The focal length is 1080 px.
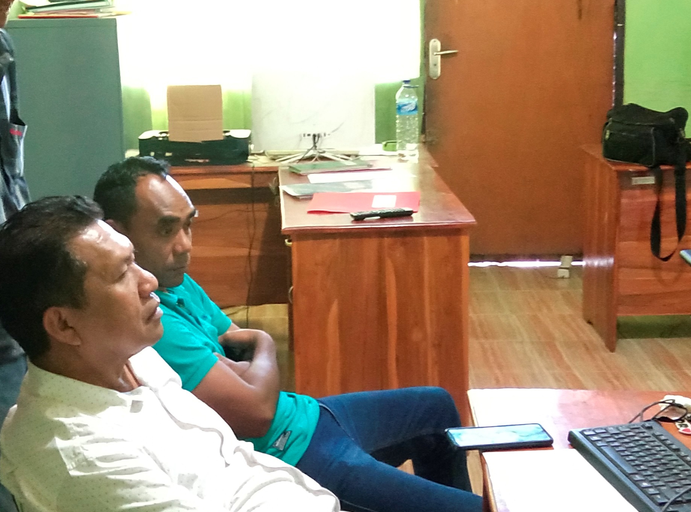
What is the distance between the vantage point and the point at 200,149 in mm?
4067

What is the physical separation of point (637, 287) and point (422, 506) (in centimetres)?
252

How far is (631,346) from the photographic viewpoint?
4344mm

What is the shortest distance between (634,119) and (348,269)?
1.49 meters

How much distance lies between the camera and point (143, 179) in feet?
6.72

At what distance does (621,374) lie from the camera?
13.1 ft

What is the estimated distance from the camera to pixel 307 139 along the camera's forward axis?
393 centimetres

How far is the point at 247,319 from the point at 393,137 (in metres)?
1.40

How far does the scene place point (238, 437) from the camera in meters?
1.95

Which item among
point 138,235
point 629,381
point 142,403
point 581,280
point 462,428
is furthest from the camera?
point 581,280

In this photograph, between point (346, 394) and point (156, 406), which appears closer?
point (156, 406)

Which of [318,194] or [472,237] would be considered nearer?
[318,194]

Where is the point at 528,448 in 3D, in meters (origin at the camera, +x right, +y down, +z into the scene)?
(0.27, 0.28, 1.62)

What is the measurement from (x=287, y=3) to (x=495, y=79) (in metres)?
1.10

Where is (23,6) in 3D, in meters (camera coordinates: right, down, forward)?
(-1.23, -0.95, 4.05)

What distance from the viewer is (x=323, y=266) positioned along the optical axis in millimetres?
3104

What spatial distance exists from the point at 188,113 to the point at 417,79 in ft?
5.64

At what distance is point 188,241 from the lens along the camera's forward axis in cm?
209

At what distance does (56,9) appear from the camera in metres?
3.74

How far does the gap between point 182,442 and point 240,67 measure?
420 cm

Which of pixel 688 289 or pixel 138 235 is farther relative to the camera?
pixel 688 289

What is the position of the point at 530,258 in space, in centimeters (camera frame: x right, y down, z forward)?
(94, 1, 568)

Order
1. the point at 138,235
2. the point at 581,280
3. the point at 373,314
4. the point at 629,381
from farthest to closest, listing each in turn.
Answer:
the point at 581,280
the point at 629,381
the point at 373,314
the point at 138,235
